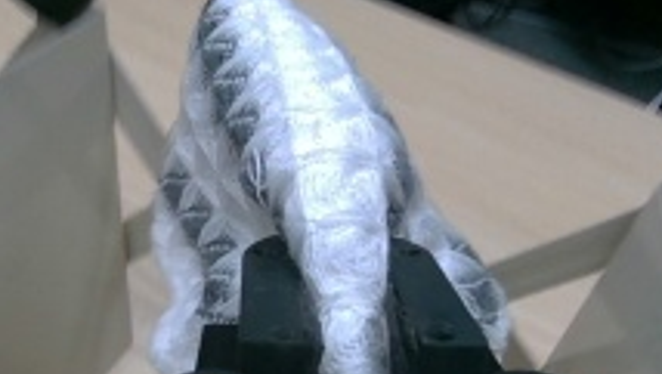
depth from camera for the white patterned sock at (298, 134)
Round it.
Maybe 10 cm.

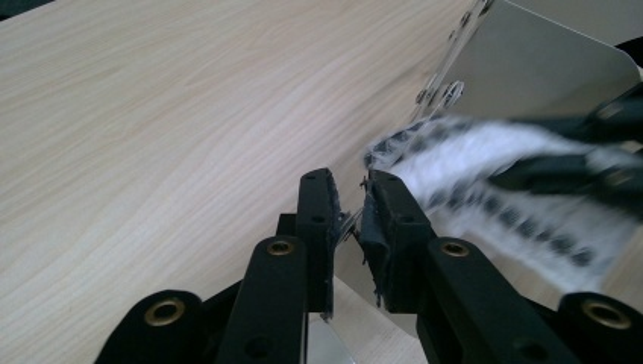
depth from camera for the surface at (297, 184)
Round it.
Maybe 28 cm.

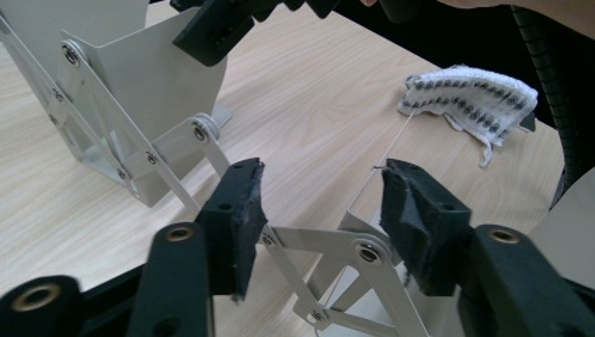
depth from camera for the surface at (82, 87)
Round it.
Maybe 16 cm.

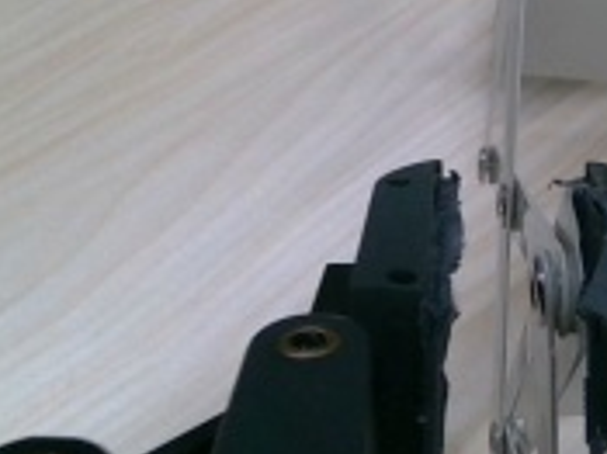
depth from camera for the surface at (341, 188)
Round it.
Maybe 28 cm.

